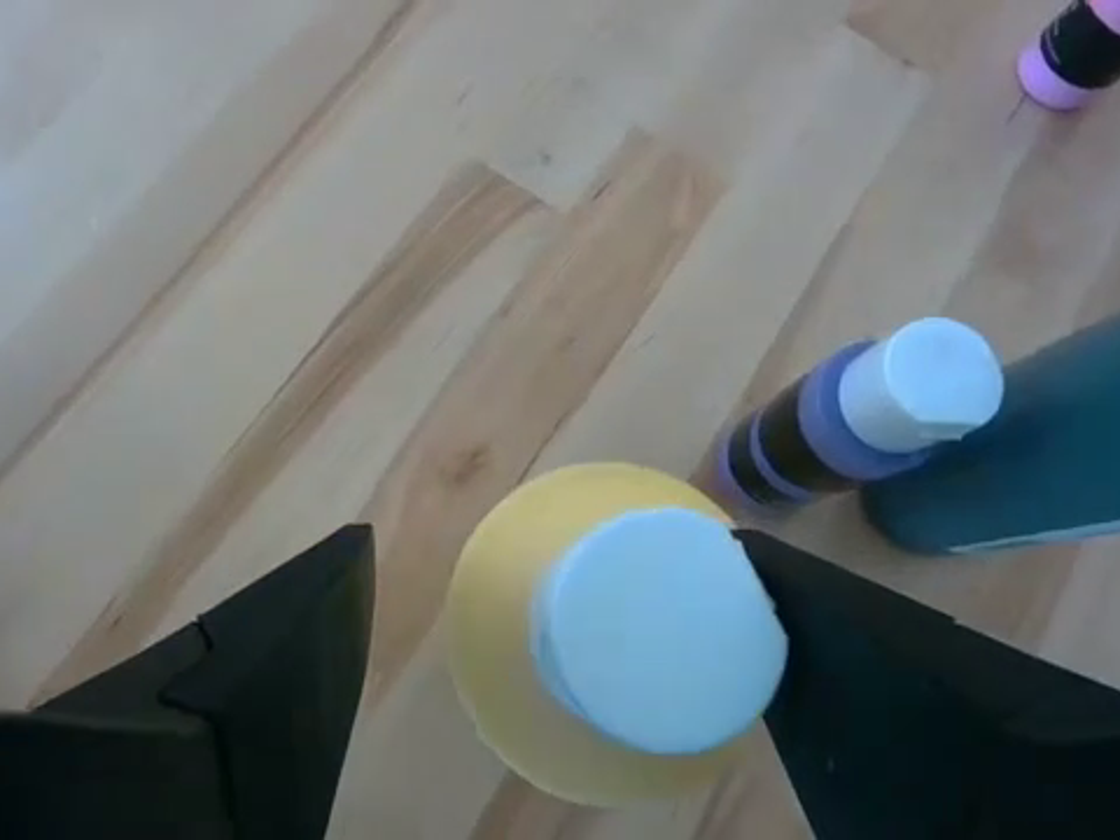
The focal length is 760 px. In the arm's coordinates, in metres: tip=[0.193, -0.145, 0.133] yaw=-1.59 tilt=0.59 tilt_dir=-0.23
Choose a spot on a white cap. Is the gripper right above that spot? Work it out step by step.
White cap: pixel (631, 631)
Spot straight below the gripper: (552, 558)
Error right in the image ≈ 0.003 m
Error up in the image ≈ -0.009 m
Image right, in the arm's axes = (cos(yaw), sin(yaw)) = (cos(-1.59), sin(-1.59)) = (-0.019, -1.000)
Image up, in the arm's axes = (-sin(yaw), cos(yaw)) = (1.000, -0.019)
Move = error right · image right + error up · image up = 0.003 · (-0.019, -1.000) + (-0.009) · (1.000, -0.019) = (-0.009, -0.003) m
Target = tip + move = (0.193, -0.145) + (-0.009, -0.003) = (0.184, -0.148) m
Distance to move = √((-0.009)² + (-0.003)²) = 0.009 m
Lined up (within 0.02 m)? 0.009 < 0.02, so yes
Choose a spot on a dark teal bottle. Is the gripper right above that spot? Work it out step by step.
Dark teal bottle: pixel (1060, 446)
Spot straight below the gripper: (552, 558)
Error right in the image ≈ 0.133 m
Error up in the image ≈ 0.030 m
Image right, in the arm's axes = (cos(yaw), sin(yaw)) = (cos(-1.59), sin(-1.59)) = (-0.019, -1.000)
Image up, in the arm's axes = (-sin(yaw), cos(yaw)) = (1.000, -0.019)
Move = error right · image right + error up · image up = 0.133 · (-0.019, -1.000) + 0.030 · (1.000, -0.019) = (0.027, -0.134) m
Target = tip + move = (0.193, -0.145) + (0.027, -0.134) = (0.220, -0.279) m
Distance to move = √(0.027² + (-0.134)²) = 0.137 m
Lined up (within 0.02 m)? 0.137 ≥ 0.02, so no
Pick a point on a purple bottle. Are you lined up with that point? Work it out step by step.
Purple bottle: pixel (852, 432)
Spot straight below the gripper: (552, 558)
Error right in the image ≈ 0.085 m
Error up in the image ≈ 0.033 m
Image right, in the arm's axes = (cos(yaw), sin(yaw)) = (cos(-1.59), sin(-1.59)) = (-0.019, -1.000)
Image up, in the arm's axes = (-sin(yaw), cos(yaw)) = (1.000, -0.019)
Move = error right · image right + error up · image up = 0.085 · (-0.019, -1.000) + 0.033 · (1.000, -0.019) = (0.031, -0.086) m
Target = tip + move = (0.193, -0.145) + (0.031, -0.086) = (0.224, -0.231) m
Distance to move = √(0.031² + (-0.086)²) = 0.091 m
Lined up (within 0.02 m)? 0.091 ≥ 0.02, so no
